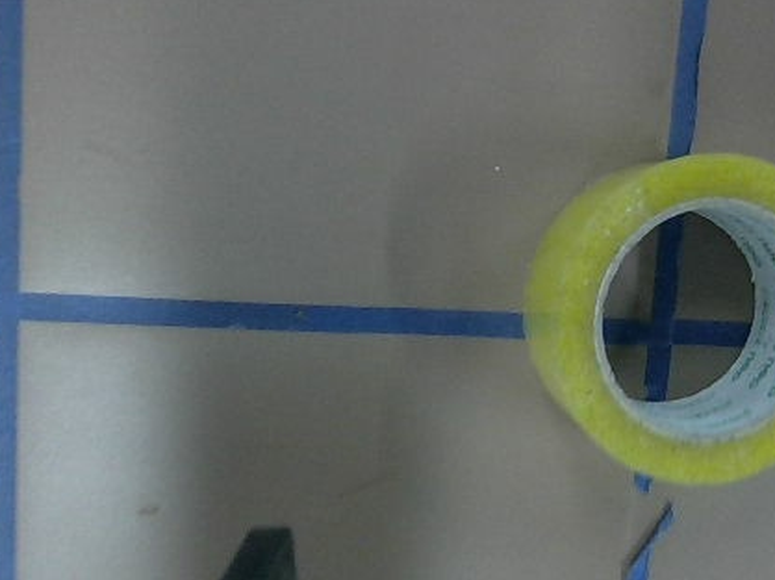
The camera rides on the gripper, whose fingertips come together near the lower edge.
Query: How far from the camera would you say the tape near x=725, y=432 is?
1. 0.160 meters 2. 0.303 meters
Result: 2
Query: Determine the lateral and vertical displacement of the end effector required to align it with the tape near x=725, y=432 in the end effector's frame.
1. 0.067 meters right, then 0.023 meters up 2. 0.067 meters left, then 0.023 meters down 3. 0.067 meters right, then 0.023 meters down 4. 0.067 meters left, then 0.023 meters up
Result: 3
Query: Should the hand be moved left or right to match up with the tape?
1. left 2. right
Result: 2
